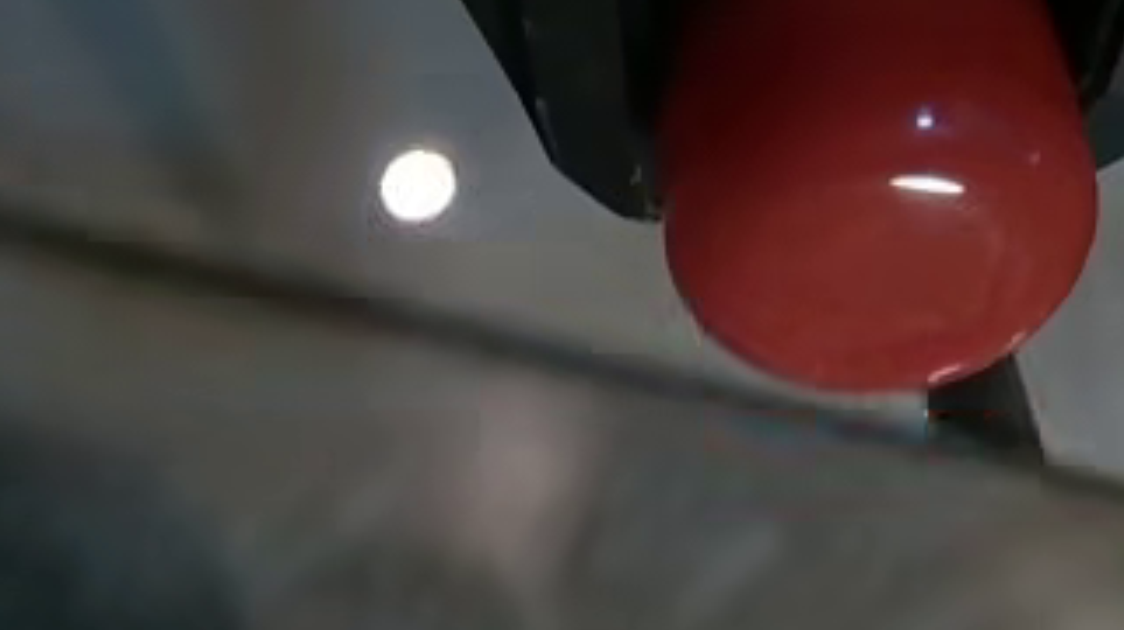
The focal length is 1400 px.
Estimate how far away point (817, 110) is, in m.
0.073
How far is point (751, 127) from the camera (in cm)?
7.4
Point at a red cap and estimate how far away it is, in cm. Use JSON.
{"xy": [870, 134], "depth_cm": 7.2}
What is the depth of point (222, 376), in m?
0.196
